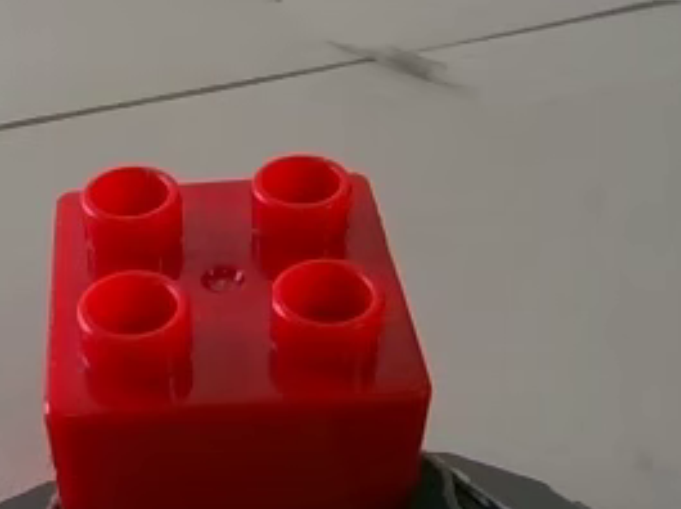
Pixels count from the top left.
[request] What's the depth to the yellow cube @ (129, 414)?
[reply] This photo doesn't show any yellow cube.
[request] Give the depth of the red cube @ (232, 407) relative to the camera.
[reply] approximately 0.077 m
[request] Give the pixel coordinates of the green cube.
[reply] I can't answer that: there isn't a green cube in the photo.
